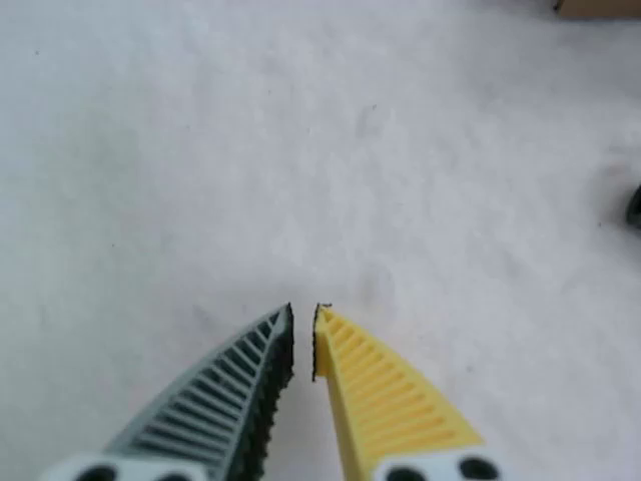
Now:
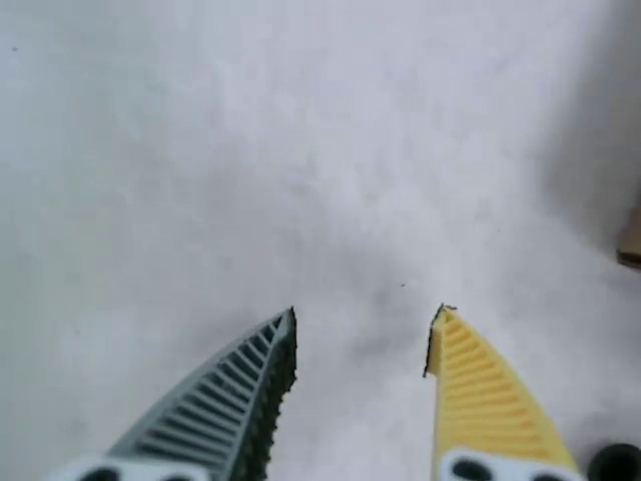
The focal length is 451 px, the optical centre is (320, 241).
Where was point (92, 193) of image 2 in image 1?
[112, 139]
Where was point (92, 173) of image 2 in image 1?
[109, 123]
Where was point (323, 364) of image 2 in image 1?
[338, 217]
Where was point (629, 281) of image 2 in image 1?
[610, 39]
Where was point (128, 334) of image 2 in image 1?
[162, 245]
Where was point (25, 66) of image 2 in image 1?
[49, 65]
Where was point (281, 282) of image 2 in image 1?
[280, 156]
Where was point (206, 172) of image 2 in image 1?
[196, 90]
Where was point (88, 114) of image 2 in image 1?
[99, 81]
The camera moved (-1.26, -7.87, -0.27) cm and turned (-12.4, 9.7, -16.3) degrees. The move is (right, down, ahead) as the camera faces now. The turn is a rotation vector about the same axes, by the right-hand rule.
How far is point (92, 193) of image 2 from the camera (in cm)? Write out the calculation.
In image 1: (112, 139)
Lens distortion: small
With the camera's turn undone = (112, 139) rotated by (12.4, -9.7, 16.3) degrees = (46, -66)
Disparity in y = -66 - 193 = -259 px
Pixels from centre = -66 - 241 = -307 px
Depth = (focal length * move down - pixels from centre * move ahead) / disparity = (451 * (-7.87) - (-307) * (-0.27)) / (-259) = (-3549.37 - 82.89) / (-259) = -3632.26 / (-259) = 14.0 cm
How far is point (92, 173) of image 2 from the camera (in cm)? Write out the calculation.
In image 1: (109, 123)
Lens distortion: small
With the camera's turn undone = (109, 123) rotated by (12.4, -9.7, 16.3) degrees = (46, -89)
Disparity in y = -89 - 173 = -262 px
Pixels from centre = -89 - 241 = -330 px
Depth = (focal length * move down - pixels from centre * move ahead) / disparity = (451 * (-7.87) - (-330) * (-0.27)) / (-262) = (-3549.37 - 89.1) / (-262) = -3638.47 / (-262) = 13.9 cm
